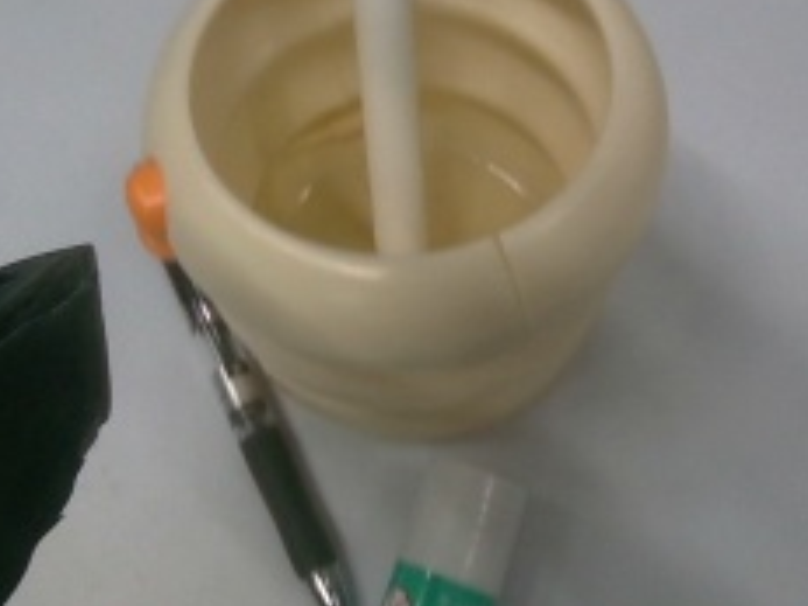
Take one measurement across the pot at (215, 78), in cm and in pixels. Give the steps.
Actual span ≈ 9.3 cm
Edges: (172, 42), (616, 264)
Apparent span = √((616 - 172)² + (264 - 42)²) = 496 px
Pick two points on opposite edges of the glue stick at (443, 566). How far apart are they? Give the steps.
Actual span ≈ 2.5 cm
Edges: (399, 553), (503, 584)
Apparent span = √((503 - 399)² + (584 - 553)²) = 109 px
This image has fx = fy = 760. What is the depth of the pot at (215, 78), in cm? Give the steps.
Distance from the camera = focal length · actual span / apparent span = 760 · 9.3 / 496 = 14.3 cm
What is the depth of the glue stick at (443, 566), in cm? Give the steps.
Distance from the camera = focal length · actual span / apparent span = 760 · 2.5 / 109 = 17.4 cm
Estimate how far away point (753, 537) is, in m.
0.192
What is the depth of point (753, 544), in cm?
19.1
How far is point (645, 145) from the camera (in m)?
0.135
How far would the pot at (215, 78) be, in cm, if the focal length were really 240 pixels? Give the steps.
Distance from the camera = focal length · actual span / apparent span = 240 · 9.3 / 496 = 4.5 cm
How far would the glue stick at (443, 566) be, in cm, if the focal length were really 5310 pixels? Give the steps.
Distance from the camera = focal length · actual span / apparent span = 5310 · 2.5 / 109 = 121.8 cm
